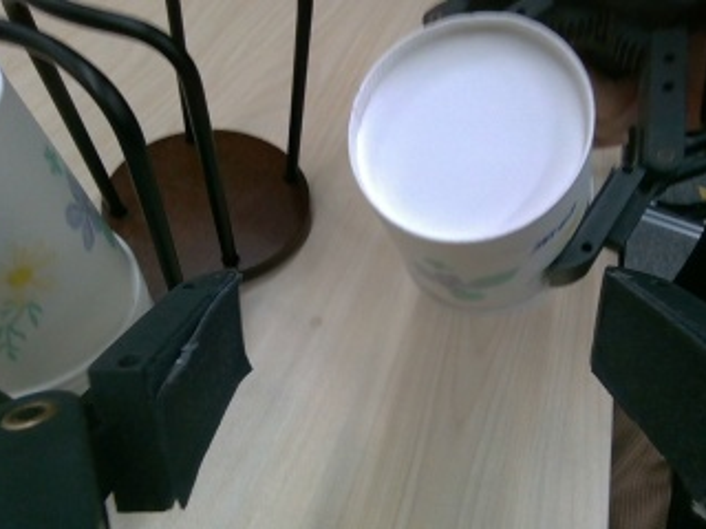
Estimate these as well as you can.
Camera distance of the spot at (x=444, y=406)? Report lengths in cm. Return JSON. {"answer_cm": 21.8}
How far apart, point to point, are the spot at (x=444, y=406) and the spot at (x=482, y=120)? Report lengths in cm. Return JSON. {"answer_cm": 14.9}
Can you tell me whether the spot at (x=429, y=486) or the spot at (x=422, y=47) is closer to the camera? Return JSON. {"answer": "spot at (x=422, y=47)"}
